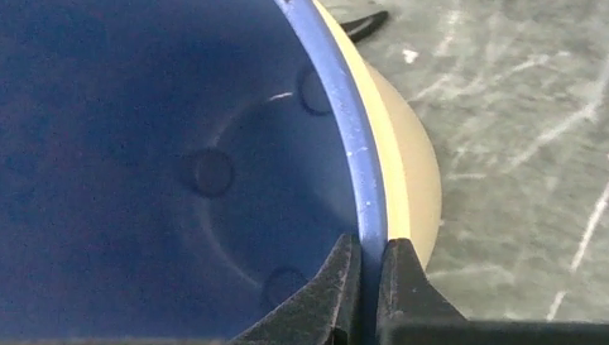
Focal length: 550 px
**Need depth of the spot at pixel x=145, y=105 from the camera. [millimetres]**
About 300 mm.

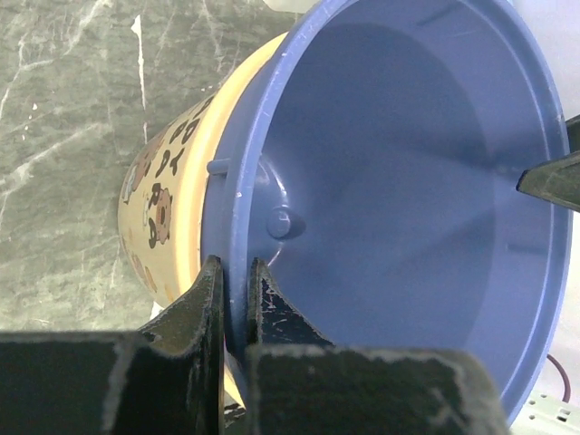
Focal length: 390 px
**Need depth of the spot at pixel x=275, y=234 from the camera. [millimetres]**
About 309 mm.

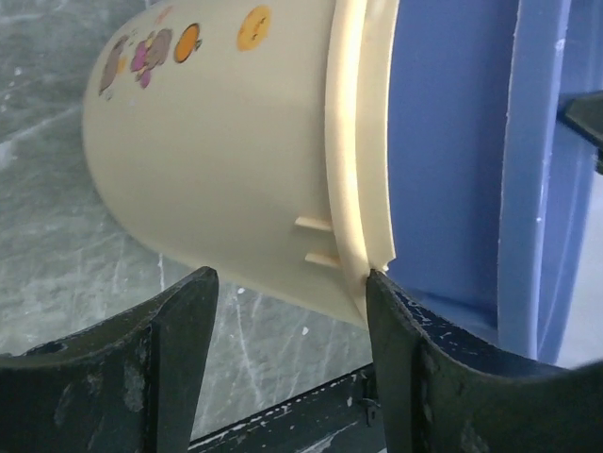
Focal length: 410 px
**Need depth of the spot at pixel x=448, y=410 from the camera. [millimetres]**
About 62 mm.

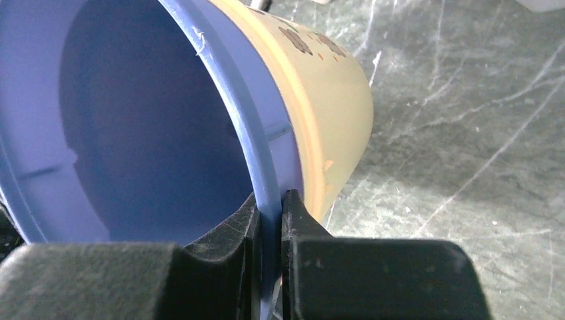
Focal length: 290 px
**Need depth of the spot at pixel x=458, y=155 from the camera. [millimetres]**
About 352 mm.

